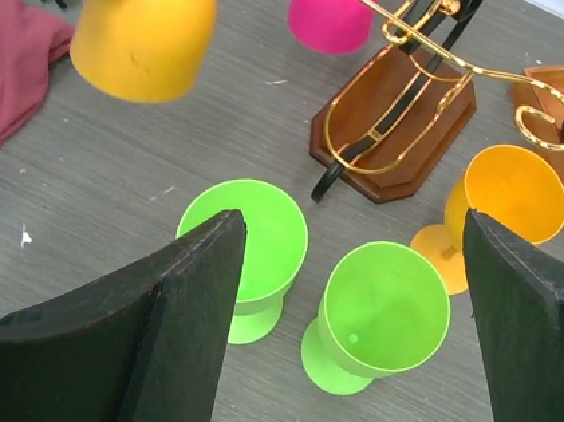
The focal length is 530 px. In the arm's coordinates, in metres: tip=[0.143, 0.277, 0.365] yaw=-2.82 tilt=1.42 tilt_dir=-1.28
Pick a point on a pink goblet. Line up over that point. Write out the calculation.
Pink goblet: pixel (330, 20)
Going straight down, the gripper lands at: (282, 393)
Error right in the picture: about 0.012 m
Error up in the picture: about 0.290 m
Picture right, in the arm's axes = (cos(yaw), sin(yaw)) = (cos(-2.82), sin(-2.82)) = (-0.949, -0.316)
Picture up, in the arm's axes = (-sin(yaw), cos(yaw)) = (0.316, -0.949)
Move = error right * picture right + error up * picture up = 0.012 * (-0.949, -0.316) + 0.290 * (0.316, -0.949) = (0.080, -0.279) m
New position = tip + move = (0.143, 0.277) + (0.080, -0.279) = (0.223, -0.002) m
Distance to move = sqrt(0.080^2 + (-0.279)^2) = 0.290 m
Lined up before the move (within 0.02 m)? 0.290 >= 0.02, so no
